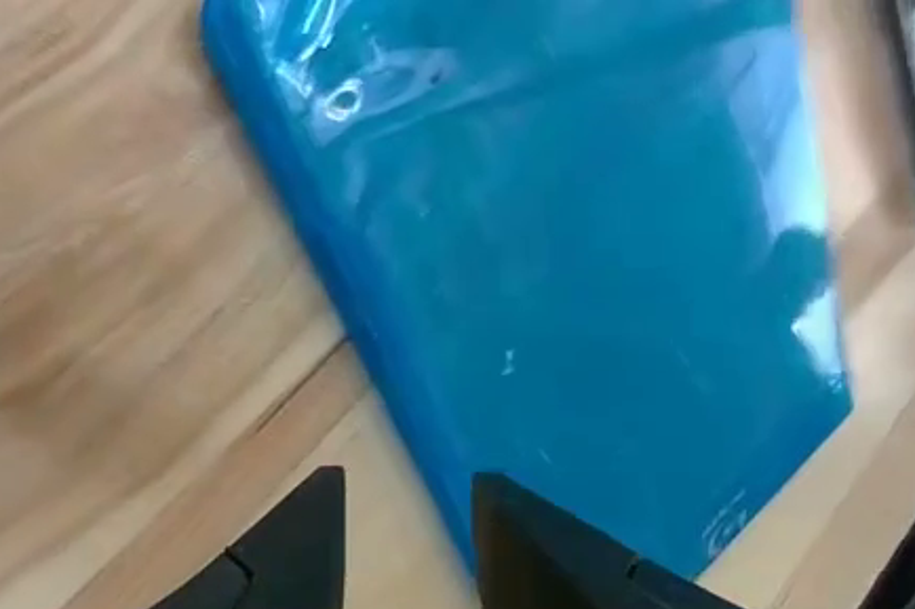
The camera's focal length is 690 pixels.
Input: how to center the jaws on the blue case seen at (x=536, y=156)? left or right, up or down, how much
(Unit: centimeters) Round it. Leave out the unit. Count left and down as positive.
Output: [-3, -5]
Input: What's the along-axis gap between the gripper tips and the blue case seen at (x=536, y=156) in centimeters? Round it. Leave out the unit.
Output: 5
